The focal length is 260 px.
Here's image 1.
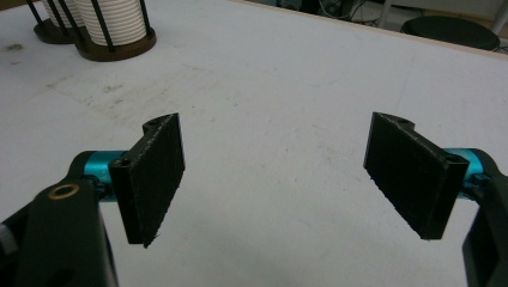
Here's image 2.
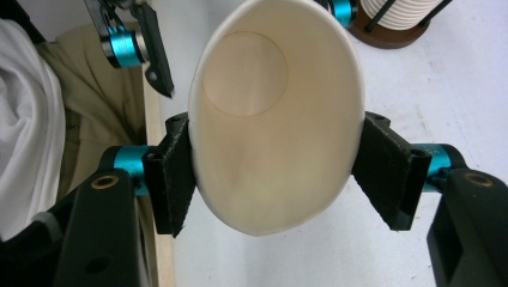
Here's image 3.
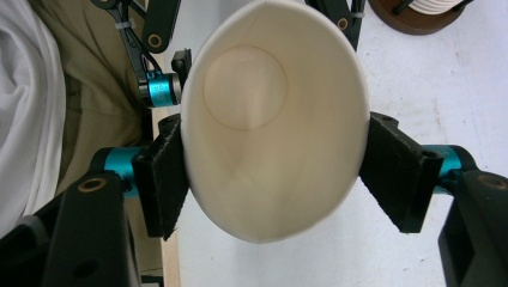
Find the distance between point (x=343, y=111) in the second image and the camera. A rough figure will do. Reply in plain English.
109 mm from the camera.
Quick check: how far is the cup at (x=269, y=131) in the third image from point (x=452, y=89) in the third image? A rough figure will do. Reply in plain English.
roughly 225 mm
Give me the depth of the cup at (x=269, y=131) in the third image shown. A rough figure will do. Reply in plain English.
Depth: 157 mm.
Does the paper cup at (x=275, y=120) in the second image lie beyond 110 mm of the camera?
Yes.
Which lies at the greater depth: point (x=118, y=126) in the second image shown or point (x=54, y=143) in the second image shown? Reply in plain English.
It would be point (x=118, y=126) in the second image shown.
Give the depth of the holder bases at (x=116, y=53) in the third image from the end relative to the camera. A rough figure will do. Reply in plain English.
About 339 mm from the camera.
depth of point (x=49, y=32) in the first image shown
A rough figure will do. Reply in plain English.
The camera is 386 mm from point (x=49, y=32) in the first image shown.
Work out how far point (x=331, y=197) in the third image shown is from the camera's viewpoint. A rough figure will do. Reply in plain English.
Around 106 mm.
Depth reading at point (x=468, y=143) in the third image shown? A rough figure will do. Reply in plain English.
Approximately 258 mm.
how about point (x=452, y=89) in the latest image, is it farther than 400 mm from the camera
No.
